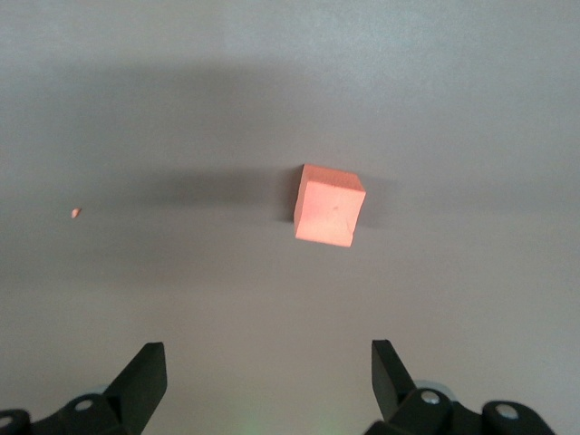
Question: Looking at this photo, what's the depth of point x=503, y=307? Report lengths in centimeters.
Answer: 47.1

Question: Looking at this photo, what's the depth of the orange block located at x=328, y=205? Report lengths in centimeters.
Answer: 35.0

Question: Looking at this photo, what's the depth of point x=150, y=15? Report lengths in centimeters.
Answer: 33.1

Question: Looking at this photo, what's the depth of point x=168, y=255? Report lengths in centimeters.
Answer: 43.9

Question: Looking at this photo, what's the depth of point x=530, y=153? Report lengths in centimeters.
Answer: 38.3

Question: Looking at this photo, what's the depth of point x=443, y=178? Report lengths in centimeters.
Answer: 39.6

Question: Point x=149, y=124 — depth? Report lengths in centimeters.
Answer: 37.3

